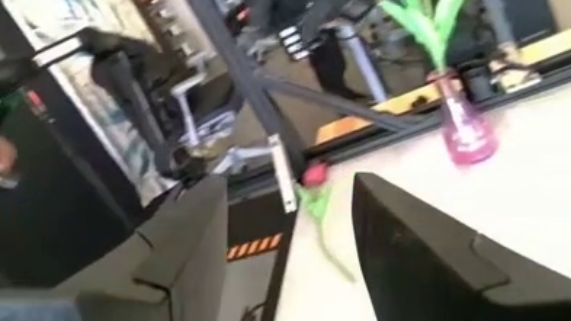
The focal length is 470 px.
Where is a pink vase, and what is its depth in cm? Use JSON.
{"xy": [468, 134], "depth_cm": 70.6}
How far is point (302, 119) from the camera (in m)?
1.092
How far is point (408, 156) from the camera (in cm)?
84.2
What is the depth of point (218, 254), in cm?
8.7
